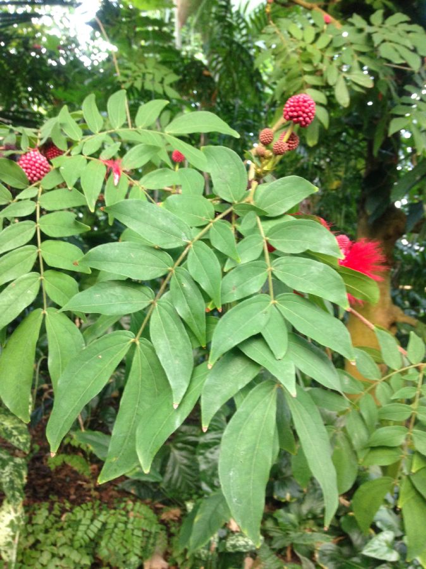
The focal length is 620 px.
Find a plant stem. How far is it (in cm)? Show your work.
Location: (174, 267)
Edge pixels: (133, 341), (232, 205)
Size in pixels = √((232 − 133)² + (341 − 205)²) = 168 px
Actual size ≈ 9.5 cm
Depth = focal length × actual size ÷ size in pixels = 620 × 9.5 ÷ 168 = 35.1 cm
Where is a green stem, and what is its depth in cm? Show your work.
Location: (39, 249)
Edge pixels: (39, 186), (44, 313)
Size in pixels = √((44 − 39)² + (313 − 186)²) = 127 px
Actual size ≈ 7.8 cm
Depth = focal length × actual size ÷ size in pixels = 620 × 7.8 ÷ 127 = 38.1 cm
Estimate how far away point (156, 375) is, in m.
0.34
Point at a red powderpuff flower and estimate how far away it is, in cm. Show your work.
Location: (362, 258)
Edge pixels: (346, 235), (377, 280)
Size in pixels = √((377 − 346)² + (280 − 235)²) = 55 px
Actual size ≈ 4.1 cm
Depth = focal length × actual size ÷ size in pixels = 620 × 4.1 ÷ 55 = 46.2 cm
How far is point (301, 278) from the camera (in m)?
0.34
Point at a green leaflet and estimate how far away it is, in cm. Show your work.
Location: (249, 458)
Edge pixels: (241, 530), (260, 383)
Size in pixels = √((260 − 241)² + (530 − 383)²) = 148 px
Actual size ≈ 7.1 cm
Depth = focal length × actual size ÷ size in pixels = 620 × 7.1 ÷ 148 = 29.7 cm
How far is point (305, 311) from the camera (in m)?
0.33
